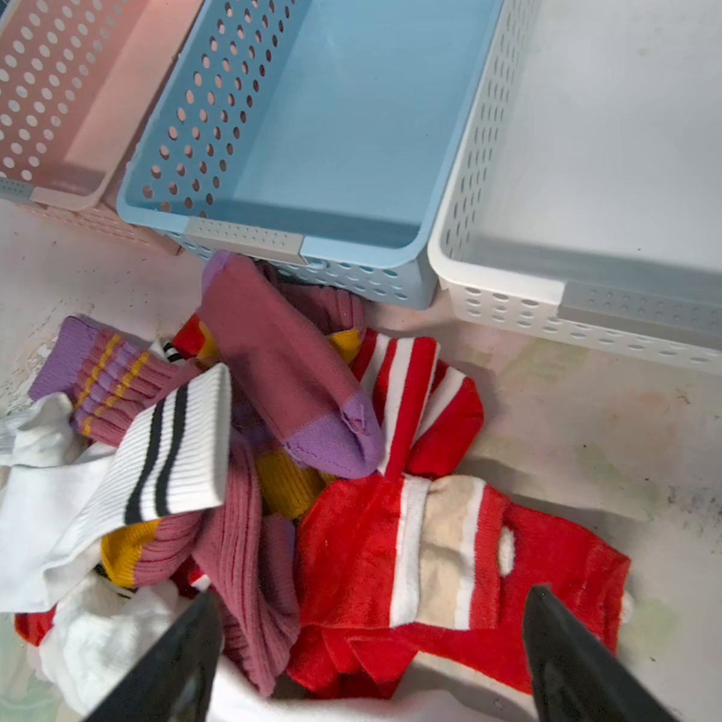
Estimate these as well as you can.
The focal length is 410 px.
[INFO] gripper-frame vertical shift to the white basket at pixel (687, 206): Up 62 mm.
[INFO] the white basket at pixel (687, 206) side relative to gripper (left/right): Right.
[INFO] viewer distance to the white basket at pixel (687, 206): 252 mm.
